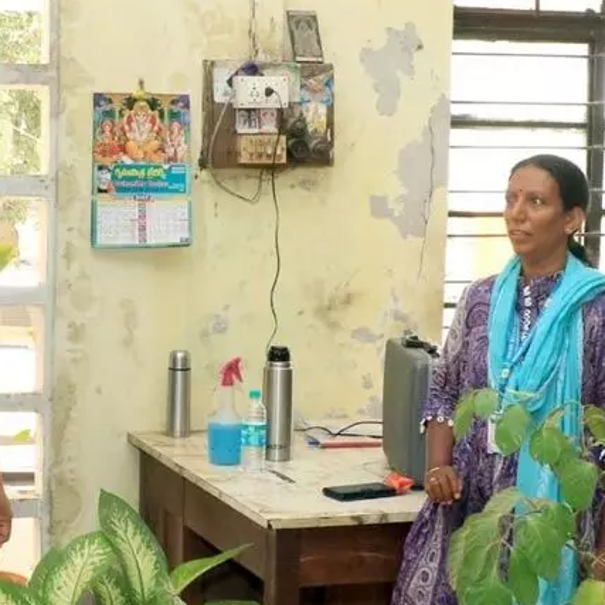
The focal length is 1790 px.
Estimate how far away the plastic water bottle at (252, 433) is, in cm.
459.8
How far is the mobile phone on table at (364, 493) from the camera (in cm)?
410.2
